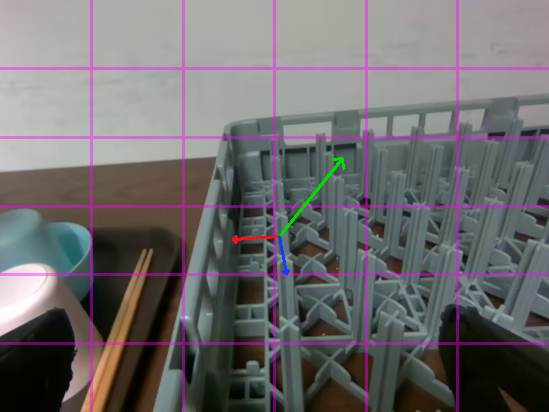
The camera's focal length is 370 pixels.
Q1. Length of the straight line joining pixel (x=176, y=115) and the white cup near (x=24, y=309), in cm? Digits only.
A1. 41.3

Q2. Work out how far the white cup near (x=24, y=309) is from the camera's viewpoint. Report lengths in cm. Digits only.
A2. 22.1

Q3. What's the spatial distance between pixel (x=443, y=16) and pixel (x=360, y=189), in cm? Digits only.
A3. 27.3

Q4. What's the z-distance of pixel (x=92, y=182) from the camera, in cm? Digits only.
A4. 56.5

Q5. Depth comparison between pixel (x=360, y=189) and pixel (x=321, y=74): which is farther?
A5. pixel (x=321, y=74)

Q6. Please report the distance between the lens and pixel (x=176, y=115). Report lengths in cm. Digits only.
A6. 57.7

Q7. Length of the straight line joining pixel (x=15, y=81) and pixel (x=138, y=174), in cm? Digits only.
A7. 23.9

